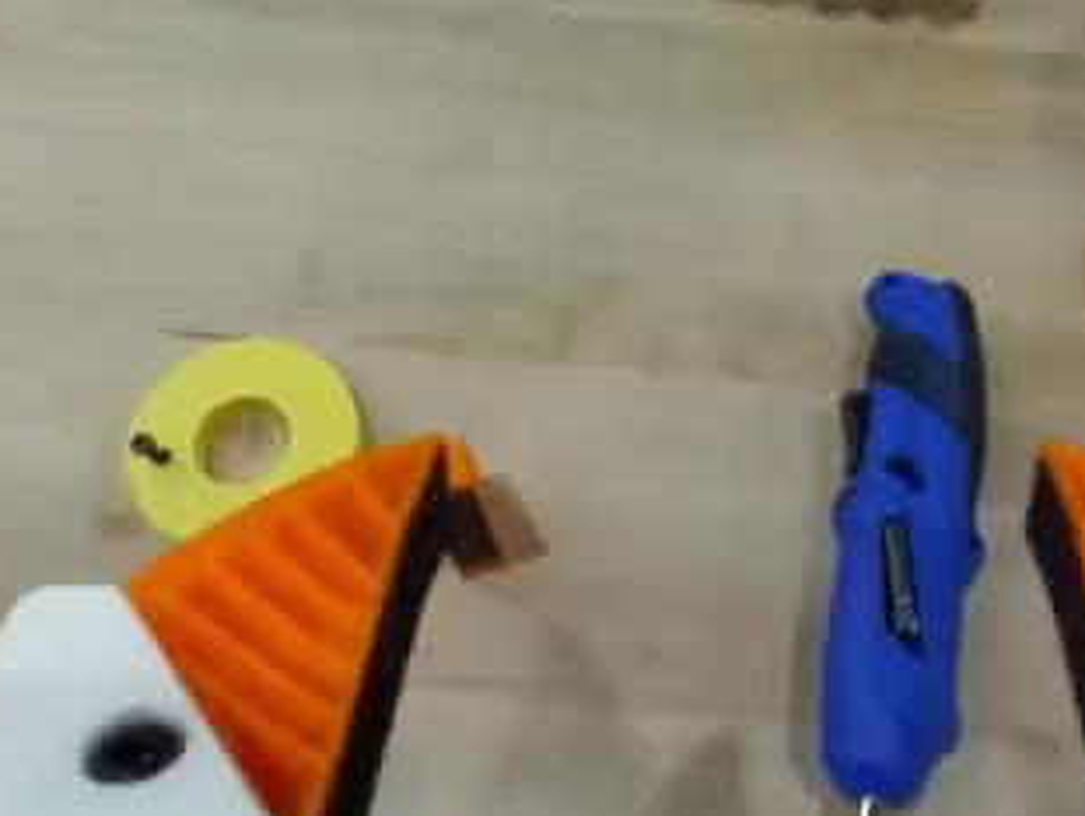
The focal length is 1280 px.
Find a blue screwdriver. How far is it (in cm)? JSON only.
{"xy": [911, 548], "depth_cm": 44.8}
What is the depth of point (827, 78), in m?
0.589
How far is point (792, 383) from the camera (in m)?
0.521
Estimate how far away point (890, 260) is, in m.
0.547
